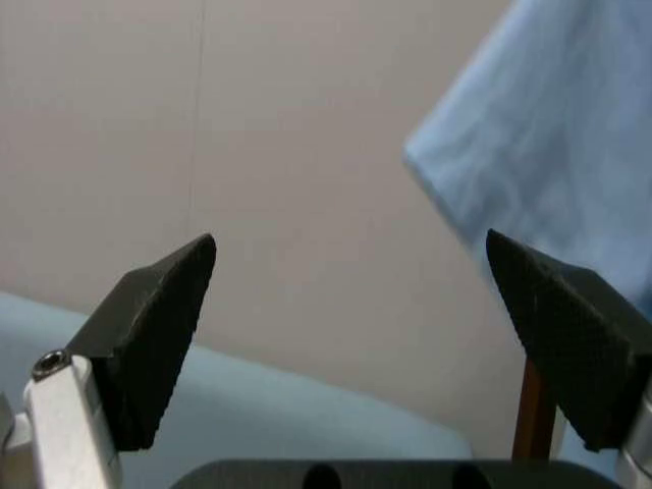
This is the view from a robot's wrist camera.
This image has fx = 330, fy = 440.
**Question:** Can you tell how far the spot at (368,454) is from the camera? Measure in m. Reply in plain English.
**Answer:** 0.60 m.

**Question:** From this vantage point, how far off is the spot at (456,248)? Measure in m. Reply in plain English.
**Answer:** 0.64 m.

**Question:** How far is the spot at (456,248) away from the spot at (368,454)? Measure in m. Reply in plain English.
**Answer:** 0.33 m

